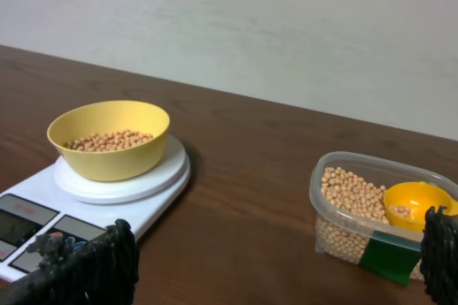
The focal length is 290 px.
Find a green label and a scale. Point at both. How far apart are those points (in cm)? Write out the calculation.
Green label: at (392, 253), depth ~ 26.0 cm
Scale: at (58, 203), depth ~ 28.1 cm
Gap across the image ~ 32.2 cm
Depth gap = 28.1 - 26.0 = 2.1 cm
Total distance = sqrt(gap across the image**2 + depth gap**2) = sqrt(32.2**2 + 2.1**2) = 32.3 cm
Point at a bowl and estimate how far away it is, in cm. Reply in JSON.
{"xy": [102, 118], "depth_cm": 34.3}
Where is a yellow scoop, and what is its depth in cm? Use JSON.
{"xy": [417, 195], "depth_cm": 31.4}
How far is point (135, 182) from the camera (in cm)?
29.9
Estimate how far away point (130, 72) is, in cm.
67.9
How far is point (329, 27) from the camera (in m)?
0.536
